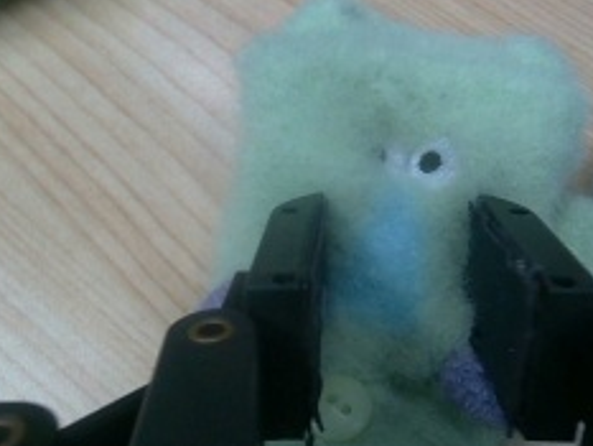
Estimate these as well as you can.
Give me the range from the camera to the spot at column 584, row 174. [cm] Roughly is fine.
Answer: The camera is 12 cm from the spot at column 584, row 174.
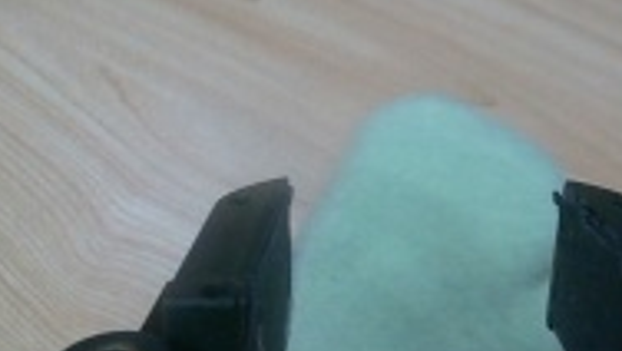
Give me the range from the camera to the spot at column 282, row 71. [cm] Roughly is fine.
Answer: The camera is 25 cm from the spot at column 282, row 71.
